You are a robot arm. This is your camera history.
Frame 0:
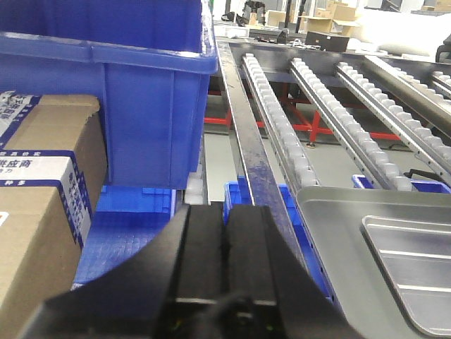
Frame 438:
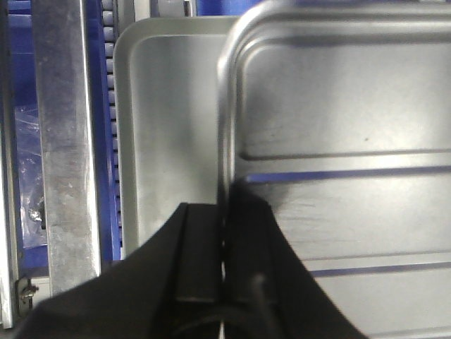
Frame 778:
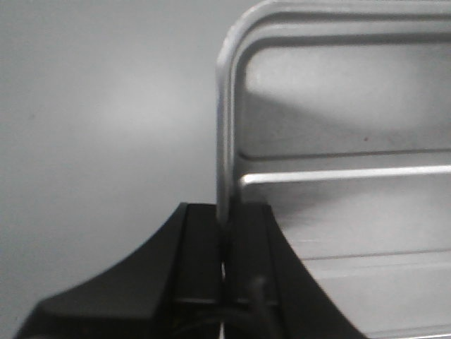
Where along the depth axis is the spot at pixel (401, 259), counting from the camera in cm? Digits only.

16.2

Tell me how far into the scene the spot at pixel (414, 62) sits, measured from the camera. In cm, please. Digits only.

13.0

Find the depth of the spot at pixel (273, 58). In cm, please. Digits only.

12.6

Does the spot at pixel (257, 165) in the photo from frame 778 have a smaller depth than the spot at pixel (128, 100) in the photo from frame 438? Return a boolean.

true

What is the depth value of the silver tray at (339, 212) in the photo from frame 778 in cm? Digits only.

14.6

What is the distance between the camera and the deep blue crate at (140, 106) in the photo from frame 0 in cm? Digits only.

36.2

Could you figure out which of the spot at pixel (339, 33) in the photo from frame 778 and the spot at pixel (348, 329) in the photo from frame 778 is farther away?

spot at pixel (339, 33) in the photo from frame 778

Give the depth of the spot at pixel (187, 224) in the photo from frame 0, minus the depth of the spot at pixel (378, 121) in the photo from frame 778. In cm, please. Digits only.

-3.3

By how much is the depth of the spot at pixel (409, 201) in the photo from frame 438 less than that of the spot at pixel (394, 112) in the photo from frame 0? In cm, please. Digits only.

64.1

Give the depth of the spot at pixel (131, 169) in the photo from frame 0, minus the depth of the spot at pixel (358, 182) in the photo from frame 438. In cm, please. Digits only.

26.8

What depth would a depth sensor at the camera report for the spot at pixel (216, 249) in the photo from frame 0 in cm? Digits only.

9.6

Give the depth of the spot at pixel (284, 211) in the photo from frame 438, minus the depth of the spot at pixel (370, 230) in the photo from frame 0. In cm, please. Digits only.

-26.7

